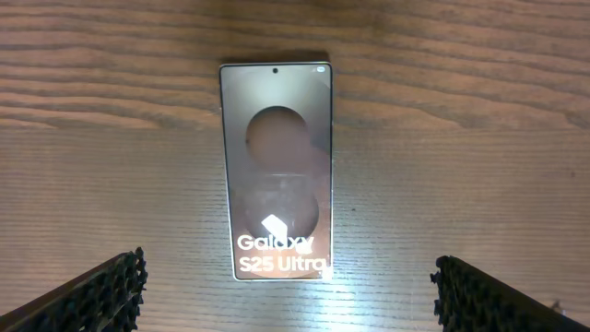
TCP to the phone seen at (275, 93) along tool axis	132 mm.
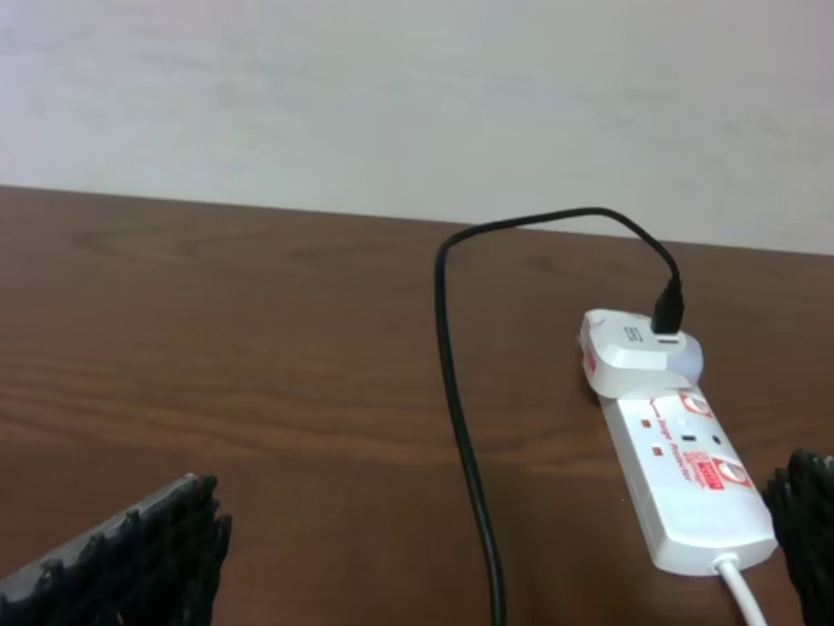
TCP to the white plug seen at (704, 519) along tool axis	132 mm.
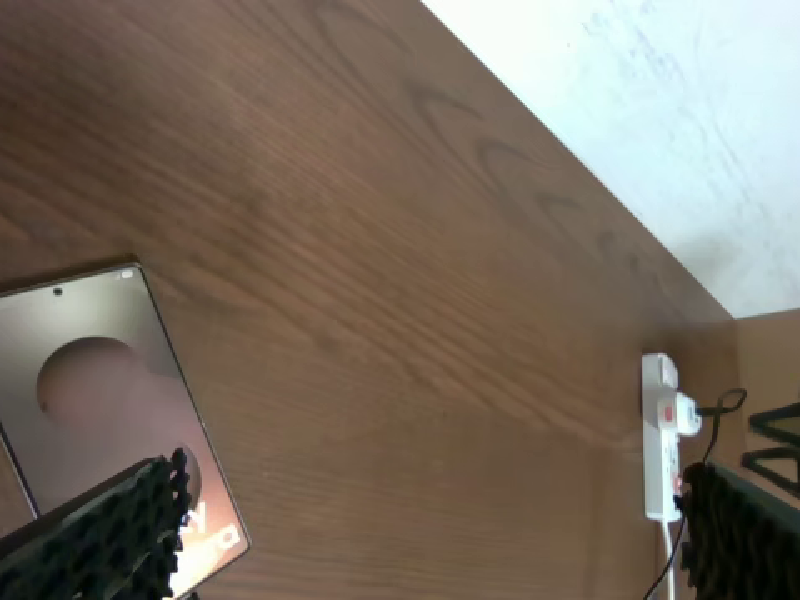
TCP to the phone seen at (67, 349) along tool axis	139 mm.
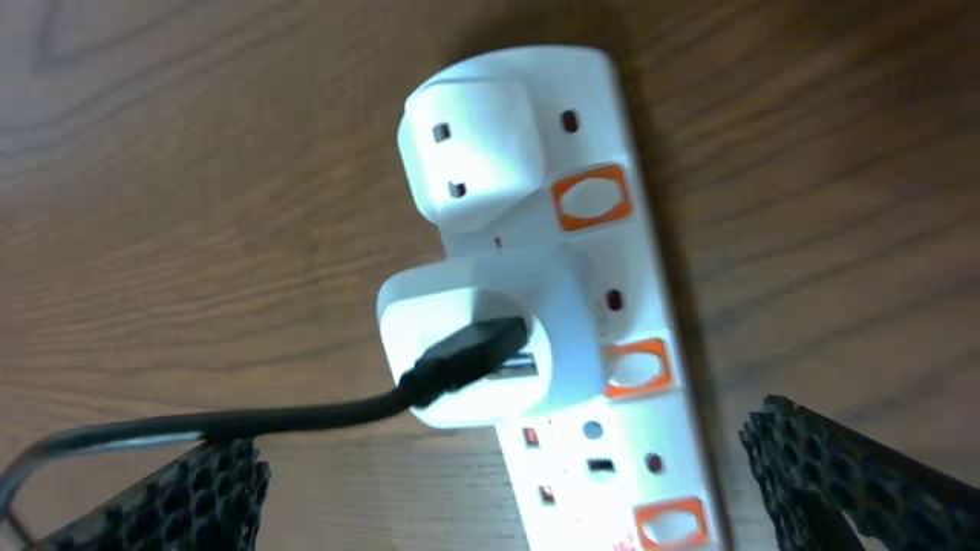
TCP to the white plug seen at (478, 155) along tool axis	81 mm.
